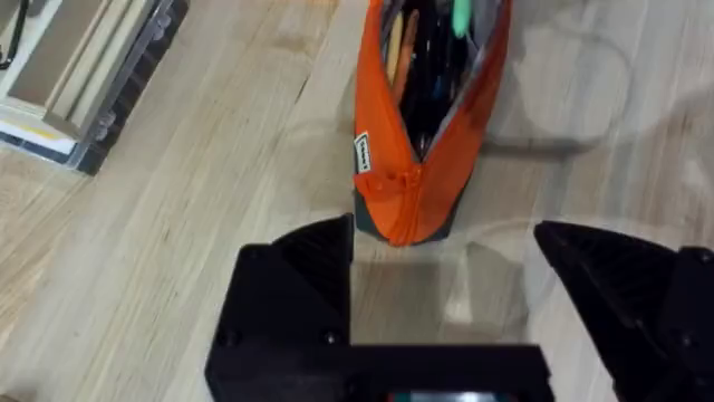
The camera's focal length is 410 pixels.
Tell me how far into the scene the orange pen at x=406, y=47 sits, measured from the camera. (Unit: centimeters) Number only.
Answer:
34.2
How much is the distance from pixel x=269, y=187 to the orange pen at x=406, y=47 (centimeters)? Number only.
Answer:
16.6
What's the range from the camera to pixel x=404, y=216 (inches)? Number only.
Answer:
11.1
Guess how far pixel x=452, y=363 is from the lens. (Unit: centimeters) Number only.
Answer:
10.4
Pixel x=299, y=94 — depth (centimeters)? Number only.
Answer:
37.4
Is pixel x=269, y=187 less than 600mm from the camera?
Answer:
yes
